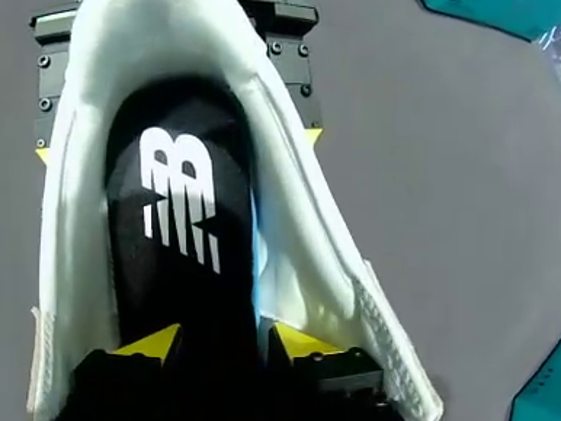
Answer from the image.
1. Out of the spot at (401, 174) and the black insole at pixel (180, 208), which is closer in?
black insole at pixel (180, 208)
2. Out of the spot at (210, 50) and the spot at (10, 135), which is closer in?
spot at (210, 50)
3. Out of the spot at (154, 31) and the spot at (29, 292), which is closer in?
spot at (154, 31)
